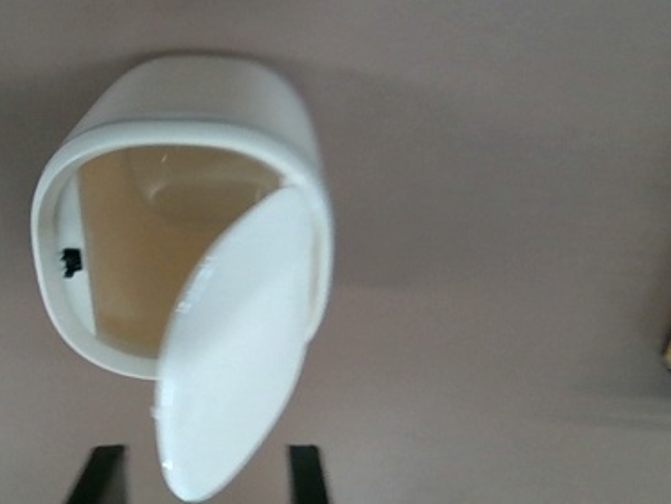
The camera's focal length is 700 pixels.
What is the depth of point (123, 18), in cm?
39.0
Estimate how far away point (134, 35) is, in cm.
39.5
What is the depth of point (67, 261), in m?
0.306
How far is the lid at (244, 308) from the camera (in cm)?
26.6
